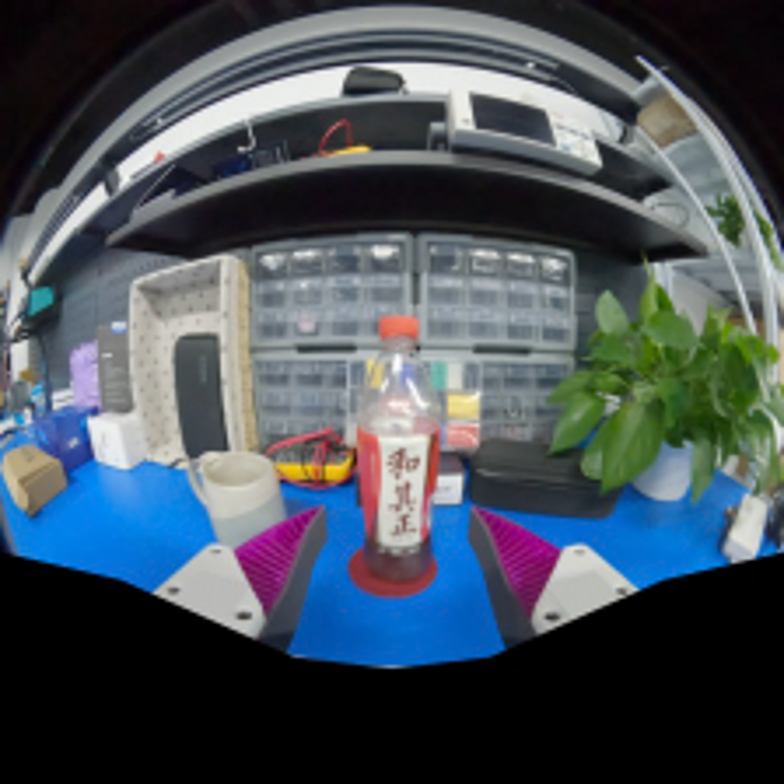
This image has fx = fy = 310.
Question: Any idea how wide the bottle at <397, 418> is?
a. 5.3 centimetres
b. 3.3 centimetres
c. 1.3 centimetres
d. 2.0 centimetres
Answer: a.

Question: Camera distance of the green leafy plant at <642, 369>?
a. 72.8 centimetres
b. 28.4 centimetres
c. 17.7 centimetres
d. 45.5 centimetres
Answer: b.

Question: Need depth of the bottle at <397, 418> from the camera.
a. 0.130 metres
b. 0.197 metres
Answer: b.

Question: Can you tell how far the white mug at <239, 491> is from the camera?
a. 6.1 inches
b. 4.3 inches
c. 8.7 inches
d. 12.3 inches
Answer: c.

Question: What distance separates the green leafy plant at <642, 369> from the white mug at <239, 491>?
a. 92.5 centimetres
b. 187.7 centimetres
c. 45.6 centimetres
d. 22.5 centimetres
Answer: c.

